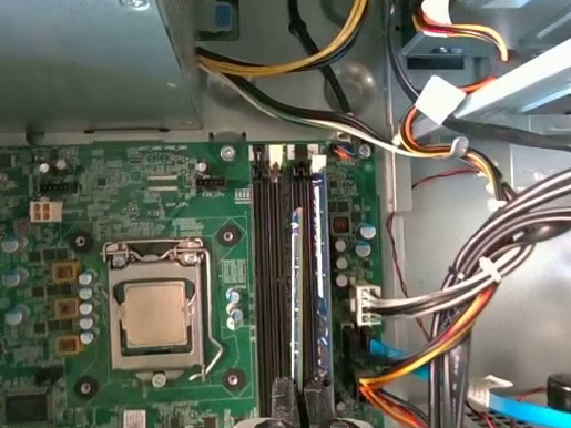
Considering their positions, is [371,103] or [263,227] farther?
[371,103]

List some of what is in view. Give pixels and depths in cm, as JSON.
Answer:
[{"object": "CPU socket", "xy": [154, 316], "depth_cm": 21.9}]

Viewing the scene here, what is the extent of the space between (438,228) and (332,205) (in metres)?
0.070

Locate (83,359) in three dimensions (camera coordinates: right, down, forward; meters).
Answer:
(-0.103, 0.075, 0.219)

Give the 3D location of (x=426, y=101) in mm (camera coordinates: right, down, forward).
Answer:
(55, -44, 175)

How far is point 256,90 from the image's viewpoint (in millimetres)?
225

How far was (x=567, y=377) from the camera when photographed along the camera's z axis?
0.782ft

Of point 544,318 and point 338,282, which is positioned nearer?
point 338,282

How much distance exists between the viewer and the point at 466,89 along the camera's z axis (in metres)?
0.188

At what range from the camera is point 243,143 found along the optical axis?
232 mm

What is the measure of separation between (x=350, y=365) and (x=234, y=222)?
9.5cm

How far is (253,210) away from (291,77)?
0.080 m

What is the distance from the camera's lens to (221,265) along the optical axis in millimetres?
229

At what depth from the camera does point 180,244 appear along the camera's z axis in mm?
226

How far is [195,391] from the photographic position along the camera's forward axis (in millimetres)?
225

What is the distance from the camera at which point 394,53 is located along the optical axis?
0.182 m

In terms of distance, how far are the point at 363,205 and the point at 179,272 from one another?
103 millimetres

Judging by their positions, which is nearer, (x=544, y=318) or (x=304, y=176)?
(x=304, y=176)
